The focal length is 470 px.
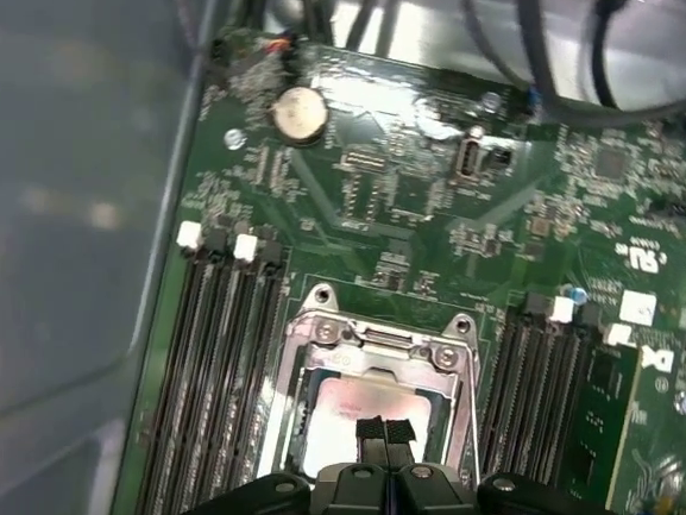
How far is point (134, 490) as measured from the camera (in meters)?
0.19

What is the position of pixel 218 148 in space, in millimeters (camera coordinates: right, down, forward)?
(-49, -43, 187)

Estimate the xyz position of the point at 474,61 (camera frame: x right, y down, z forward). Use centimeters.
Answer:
(5.6, -8.3, 19.6)

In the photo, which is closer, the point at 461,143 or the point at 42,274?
the point at 42,274

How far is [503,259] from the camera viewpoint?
0.601 ft

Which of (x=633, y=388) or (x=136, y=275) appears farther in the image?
(x=136, y=275)

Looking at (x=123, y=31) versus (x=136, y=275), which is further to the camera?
(x=136, y=275)

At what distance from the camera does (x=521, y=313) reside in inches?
6.71

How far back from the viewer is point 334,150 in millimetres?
185

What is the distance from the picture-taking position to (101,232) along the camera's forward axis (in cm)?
14.3

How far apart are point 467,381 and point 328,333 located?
0.188 ft

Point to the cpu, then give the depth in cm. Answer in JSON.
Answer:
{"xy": [332, 429], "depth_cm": 17.6}

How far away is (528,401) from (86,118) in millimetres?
176

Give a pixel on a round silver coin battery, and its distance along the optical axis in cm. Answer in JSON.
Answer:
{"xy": [299, 113], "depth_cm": 18.0}

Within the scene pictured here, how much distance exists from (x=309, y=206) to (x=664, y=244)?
0.464ft

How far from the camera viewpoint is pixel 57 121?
11.3 cm

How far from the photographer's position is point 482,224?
0.18 meters

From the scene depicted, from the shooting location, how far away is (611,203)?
182 mm

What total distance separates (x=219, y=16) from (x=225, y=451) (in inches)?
6.76
